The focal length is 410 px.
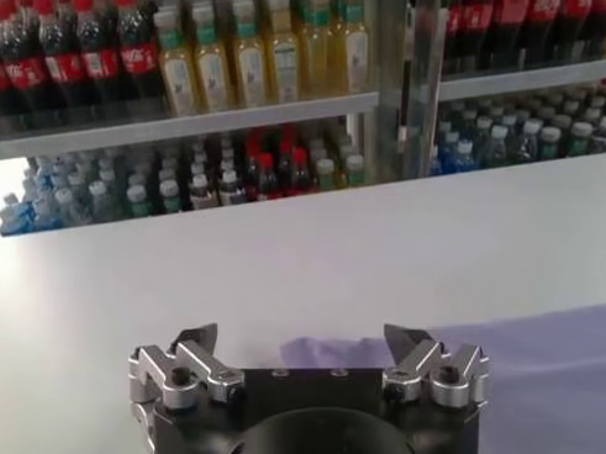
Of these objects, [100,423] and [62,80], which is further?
[62,80]

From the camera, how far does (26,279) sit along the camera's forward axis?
295 mm

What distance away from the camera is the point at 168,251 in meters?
0.316

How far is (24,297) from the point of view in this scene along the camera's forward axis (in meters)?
0.278

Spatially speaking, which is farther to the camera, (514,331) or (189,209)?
(189,209)

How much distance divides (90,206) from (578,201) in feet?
2.951

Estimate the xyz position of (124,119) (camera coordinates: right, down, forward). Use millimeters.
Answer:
(-365, -220, 808)

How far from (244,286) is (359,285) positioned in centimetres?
7.8

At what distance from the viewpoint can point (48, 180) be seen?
98.9 cm

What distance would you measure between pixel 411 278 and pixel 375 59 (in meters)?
0.674

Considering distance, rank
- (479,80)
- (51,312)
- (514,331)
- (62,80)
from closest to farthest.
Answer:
(514,331) < (51,312) < (62,80) < (479,80)

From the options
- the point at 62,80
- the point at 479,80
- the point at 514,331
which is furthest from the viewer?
the point at 479,80

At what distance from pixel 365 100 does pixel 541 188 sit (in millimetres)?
545

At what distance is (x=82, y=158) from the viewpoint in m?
0.988

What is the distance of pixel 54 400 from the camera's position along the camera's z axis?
0.687 feet

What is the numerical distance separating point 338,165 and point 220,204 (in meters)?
0.302

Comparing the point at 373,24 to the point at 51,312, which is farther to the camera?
the point at 373,24

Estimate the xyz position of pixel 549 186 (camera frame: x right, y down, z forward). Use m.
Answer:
(0.213, -0.035, 0.366)

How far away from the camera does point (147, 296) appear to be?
0.274 metres

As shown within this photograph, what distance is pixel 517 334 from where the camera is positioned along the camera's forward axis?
235 mm

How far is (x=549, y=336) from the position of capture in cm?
23.4

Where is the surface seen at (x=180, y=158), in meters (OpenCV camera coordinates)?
(-0.315, -0.175, 1.030)

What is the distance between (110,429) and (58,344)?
0.078m
